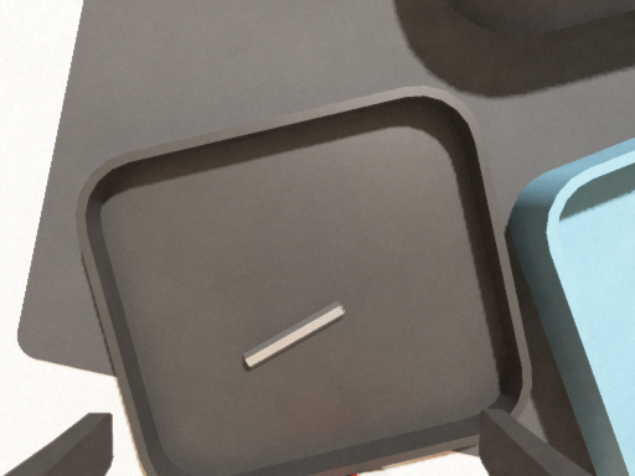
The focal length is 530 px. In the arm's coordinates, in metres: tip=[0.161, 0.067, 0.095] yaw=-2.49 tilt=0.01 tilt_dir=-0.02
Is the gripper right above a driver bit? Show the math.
Driver bit: at (294, 335)
Going straight down, the gripper lands at: (300, 335)
Offset right in the image ≈ -0.003 m
Offset up in the image ≈ 0.000 m
Image right, in the arm's axes = (cos(yaw), sin(yaw)) = (cos(-2.49), sin(-2.49)) = (-0.795, -0.606)
Image up, in the arm's axes = (-sin(yaw), cos(yaw)) = (0.606, -0.795)
Move = offset right × image right + offset up × image up = -0.003 × (-0.795, -0.606) + 0.000 × (0.606, -0.795) = (0.002, 0.002) m
New position = tip + move = (0.161, 0.067) + (0.002, 0.002) = (0.163, 0.069) m
Length of the move = √(0.002² + 0.002²) = 0.003 m
Lined up (within 0.02 m)? 0.003 < 0.02, so yes
